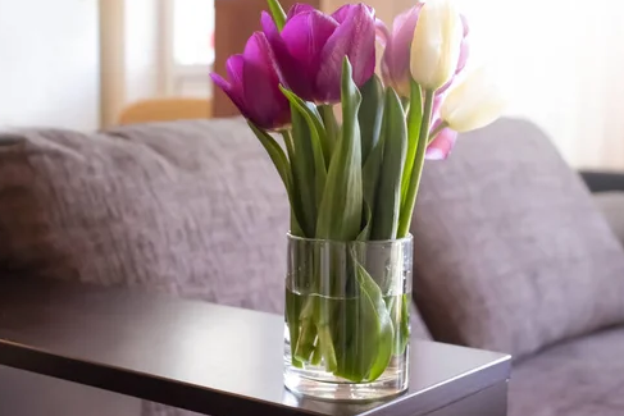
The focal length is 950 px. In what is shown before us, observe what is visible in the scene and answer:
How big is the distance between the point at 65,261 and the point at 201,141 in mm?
283

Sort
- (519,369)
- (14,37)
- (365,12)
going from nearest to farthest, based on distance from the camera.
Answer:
(365,12) → (519,369) → (14,37)

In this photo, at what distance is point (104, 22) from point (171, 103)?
102 inches

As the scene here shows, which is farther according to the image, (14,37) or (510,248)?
(14,37)

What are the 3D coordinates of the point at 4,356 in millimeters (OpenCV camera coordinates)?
(-258, 125, 799)

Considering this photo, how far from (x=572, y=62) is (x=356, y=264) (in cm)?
235

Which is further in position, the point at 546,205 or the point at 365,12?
the point at 546,205

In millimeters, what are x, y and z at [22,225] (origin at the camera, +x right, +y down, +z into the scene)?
(-323, 20, 1061)

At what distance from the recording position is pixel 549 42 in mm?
2816

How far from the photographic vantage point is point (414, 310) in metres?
1.43

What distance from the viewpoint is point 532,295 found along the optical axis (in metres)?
1.51

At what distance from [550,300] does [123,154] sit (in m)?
0.76

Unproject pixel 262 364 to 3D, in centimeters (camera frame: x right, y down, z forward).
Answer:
(-4, 12, 76)

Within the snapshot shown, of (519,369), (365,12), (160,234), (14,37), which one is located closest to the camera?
(365,12)

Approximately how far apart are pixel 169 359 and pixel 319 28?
0.30 meters

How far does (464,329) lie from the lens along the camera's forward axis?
142 cm

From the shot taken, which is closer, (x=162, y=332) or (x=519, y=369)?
(x=162, y=332)

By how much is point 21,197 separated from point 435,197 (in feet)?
2.27

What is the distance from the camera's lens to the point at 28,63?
4.46 m

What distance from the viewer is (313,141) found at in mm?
676

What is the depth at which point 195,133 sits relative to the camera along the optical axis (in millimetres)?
1275

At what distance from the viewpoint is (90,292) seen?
3.27 ft

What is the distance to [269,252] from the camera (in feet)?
3.89
